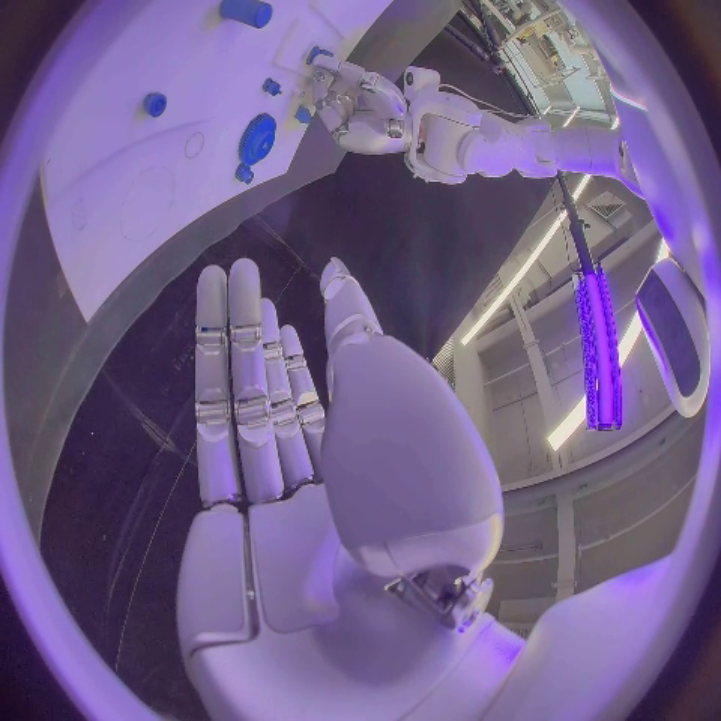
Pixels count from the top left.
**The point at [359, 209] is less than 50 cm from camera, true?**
Nope

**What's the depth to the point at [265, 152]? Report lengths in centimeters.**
The point at [265, 152] is at a depth of 20.1 cm.

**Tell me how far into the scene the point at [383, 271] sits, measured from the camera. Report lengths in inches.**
The camera sees the point at [383, 271] at a depth of 41.8 in.

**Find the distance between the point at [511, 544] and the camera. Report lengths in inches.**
The z-distance from the camera to the point at [511, 544] is 58.6 in.

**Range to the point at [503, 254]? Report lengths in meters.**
The camera is separated from the point at [503, 254] by 1.070 m.

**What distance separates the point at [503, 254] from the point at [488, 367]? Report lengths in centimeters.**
Going straight from the point at [503, 254] to the point at [488, 367] covers 195.2 cm.

